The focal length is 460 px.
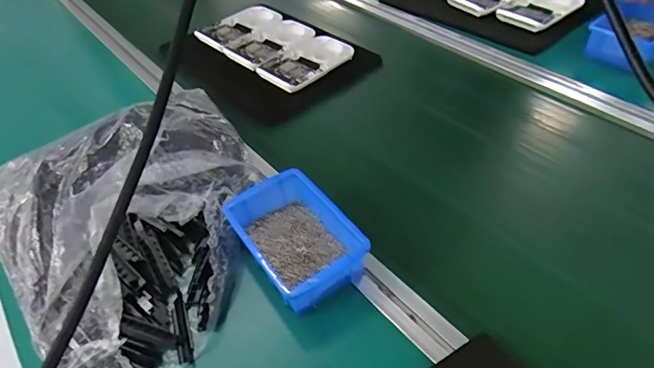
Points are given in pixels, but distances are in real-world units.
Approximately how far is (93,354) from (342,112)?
51.4 centimetres

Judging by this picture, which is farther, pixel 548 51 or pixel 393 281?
pixel 548 51

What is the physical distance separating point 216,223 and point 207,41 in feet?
1.507

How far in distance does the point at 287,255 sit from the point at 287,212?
65 millimetres

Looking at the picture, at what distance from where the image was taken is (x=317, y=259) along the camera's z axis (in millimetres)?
489

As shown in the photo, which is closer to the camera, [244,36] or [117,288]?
[117,288]

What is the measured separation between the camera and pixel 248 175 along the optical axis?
0.560 meters

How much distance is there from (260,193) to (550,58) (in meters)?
0.533

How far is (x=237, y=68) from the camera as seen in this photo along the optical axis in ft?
2.514

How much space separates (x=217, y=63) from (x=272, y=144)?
0.221 metres

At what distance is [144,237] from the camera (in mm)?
525

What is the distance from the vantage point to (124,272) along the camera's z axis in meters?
0.484

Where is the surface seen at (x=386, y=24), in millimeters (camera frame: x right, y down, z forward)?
(106, -283, 812)

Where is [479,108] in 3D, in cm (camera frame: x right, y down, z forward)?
(28.0, -13.9, 84.2)

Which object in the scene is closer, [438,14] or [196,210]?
[196,210]

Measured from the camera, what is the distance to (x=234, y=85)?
747 millimetres

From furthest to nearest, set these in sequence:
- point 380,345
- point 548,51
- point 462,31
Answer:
point 462,31 > point 548,51 > point 380,345

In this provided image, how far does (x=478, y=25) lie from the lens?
0.826 meters

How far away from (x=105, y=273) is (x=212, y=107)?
30.9cm

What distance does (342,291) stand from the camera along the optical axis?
46.8 cm

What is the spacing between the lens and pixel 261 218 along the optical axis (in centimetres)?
52.3

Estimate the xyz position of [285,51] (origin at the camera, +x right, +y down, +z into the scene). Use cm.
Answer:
(-7.2, -23.1, 79.9)

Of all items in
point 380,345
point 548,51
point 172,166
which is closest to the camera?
point 380,345
